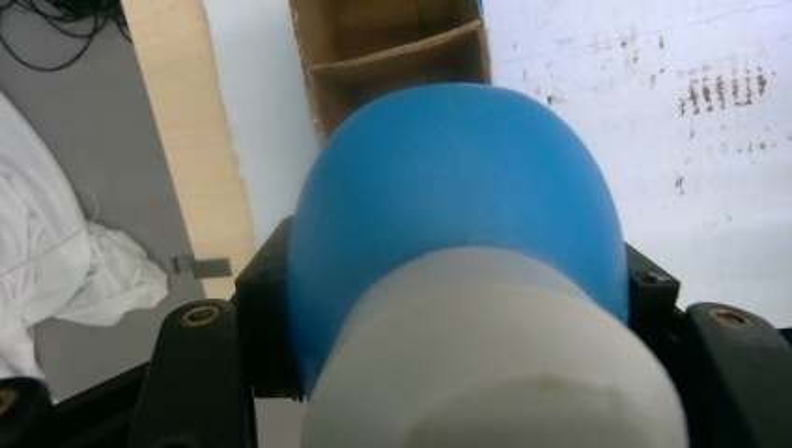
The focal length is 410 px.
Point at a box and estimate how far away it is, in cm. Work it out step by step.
Position in the image: (406, 58)
Edge pixels: (305, 72), (485, 36)
Apparent size = √((485 − 305)² + (72 − 36)²) = 184 px
Real size ≈ 9.8 cm
Depth = focal length × real size / apparent size = 410 × 9.8 / 184 = 21.8 cm
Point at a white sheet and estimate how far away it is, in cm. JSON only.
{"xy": [81, 275], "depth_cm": 114.5}
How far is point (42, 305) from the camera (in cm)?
117.1
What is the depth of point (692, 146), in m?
0.37
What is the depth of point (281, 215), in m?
0.42
